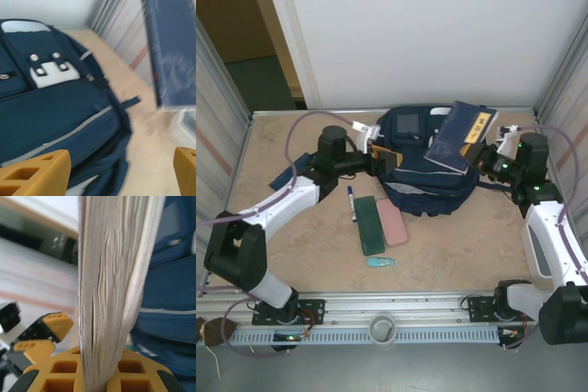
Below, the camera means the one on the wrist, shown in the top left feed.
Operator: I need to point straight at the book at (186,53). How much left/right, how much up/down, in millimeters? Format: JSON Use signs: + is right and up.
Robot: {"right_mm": 77, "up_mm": 36}
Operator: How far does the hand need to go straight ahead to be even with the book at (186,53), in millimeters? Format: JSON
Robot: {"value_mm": 121}
